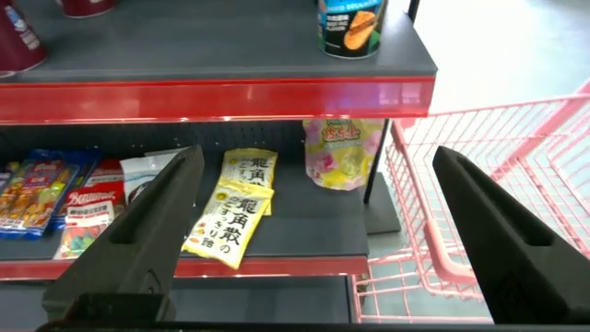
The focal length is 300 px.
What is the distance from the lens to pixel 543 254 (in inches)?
2.84

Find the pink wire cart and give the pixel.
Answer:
(502, 175)

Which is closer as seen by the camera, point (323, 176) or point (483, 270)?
point (483, 270)

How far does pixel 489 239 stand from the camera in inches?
3.39

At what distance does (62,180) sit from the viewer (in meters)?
0.70

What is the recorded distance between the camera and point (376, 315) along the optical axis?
890mm

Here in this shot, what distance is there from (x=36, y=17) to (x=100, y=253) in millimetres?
489

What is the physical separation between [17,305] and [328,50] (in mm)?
1220

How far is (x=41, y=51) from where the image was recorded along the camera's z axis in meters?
0.30

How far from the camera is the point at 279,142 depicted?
0.75m

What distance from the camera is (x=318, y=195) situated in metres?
0.70

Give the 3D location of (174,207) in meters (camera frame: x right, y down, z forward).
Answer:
(-0.035, 0.011, 0.091)

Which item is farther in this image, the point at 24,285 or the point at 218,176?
the point at 24,285

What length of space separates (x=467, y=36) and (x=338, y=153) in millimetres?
2109

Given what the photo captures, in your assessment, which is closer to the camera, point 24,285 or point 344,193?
point 344,193

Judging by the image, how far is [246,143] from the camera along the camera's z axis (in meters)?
0.76

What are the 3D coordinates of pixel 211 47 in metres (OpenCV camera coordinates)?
(-0.086, -0.129, 0.318)

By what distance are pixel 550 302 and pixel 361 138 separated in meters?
0.59
